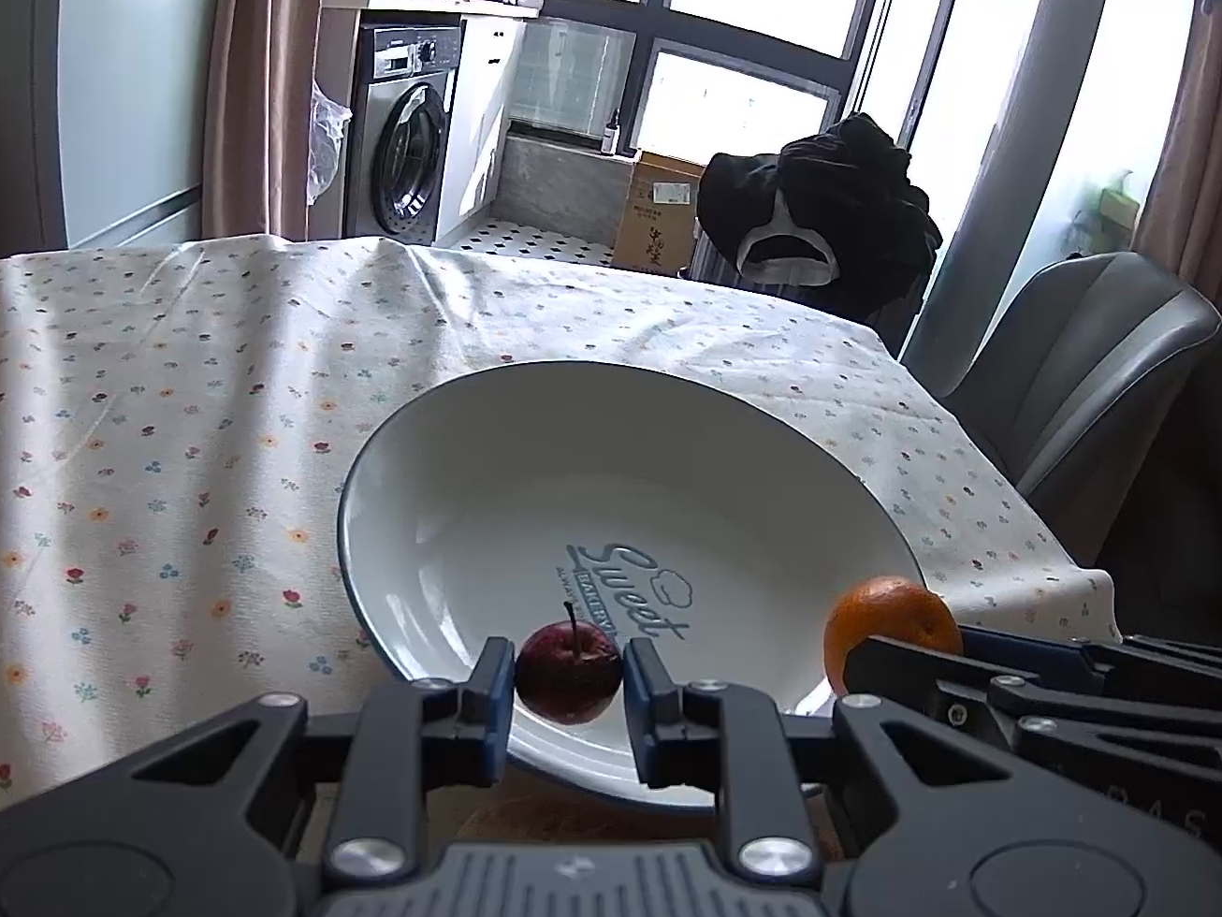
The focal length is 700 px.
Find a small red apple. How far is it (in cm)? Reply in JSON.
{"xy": [567, 681], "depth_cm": 13.5}
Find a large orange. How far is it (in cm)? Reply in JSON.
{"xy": [899, 609], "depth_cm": 17.0}
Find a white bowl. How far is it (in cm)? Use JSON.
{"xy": [650, 500], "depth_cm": 28.8}
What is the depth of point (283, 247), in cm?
43.8
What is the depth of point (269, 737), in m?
0.08
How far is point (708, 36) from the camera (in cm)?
224.4
